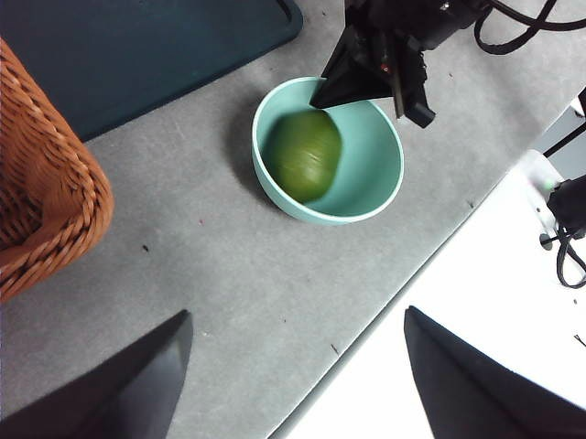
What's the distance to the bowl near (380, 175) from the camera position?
approximately 0.329 m
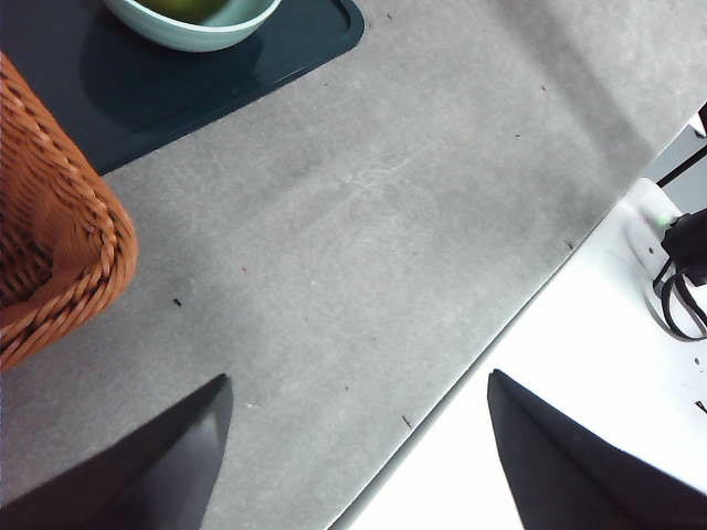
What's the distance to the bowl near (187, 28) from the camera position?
approximately 0.274 m
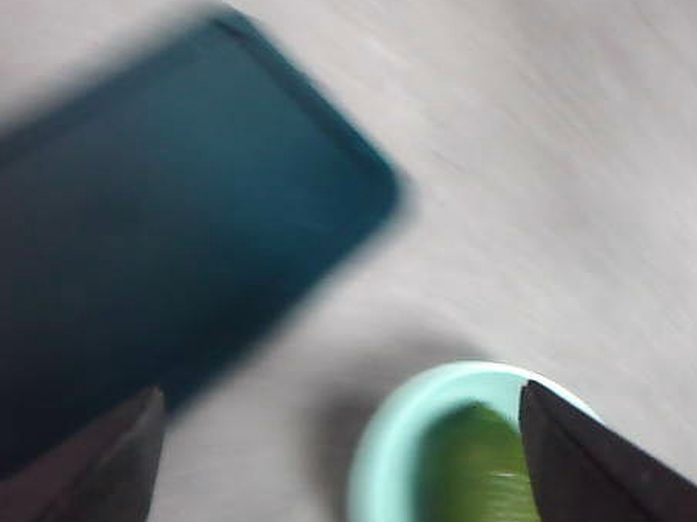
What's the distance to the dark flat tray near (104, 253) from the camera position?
approximately 0.327 m
